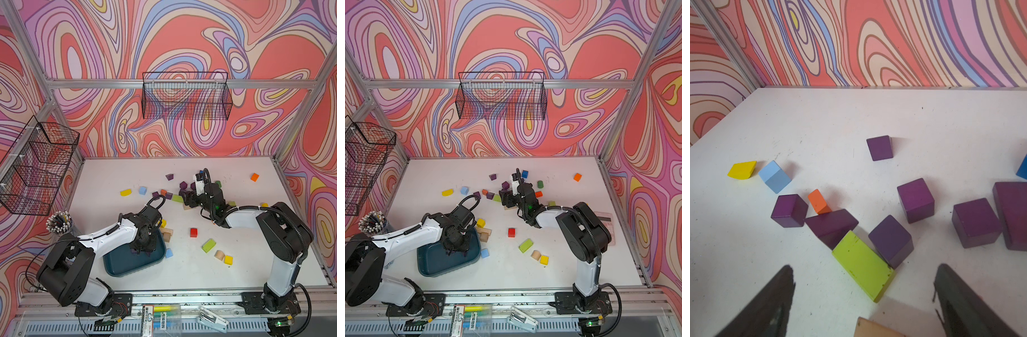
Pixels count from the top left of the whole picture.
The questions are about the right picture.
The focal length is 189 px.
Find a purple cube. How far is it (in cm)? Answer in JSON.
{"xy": [891, 240], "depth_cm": 17.5}
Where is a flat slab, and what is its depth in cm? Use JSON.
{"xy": [1021, 216], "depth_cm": 17.0}
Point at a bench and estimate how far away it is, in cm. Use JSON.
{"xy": [953, 116], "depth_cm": 29.0}
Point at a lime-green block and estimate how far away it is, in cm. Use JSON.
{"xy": [863, 265], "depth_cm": 18.4}
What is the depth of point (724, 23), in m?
0.523
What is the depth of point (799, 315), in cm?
18.7
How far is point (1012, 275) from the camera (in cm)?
16.0
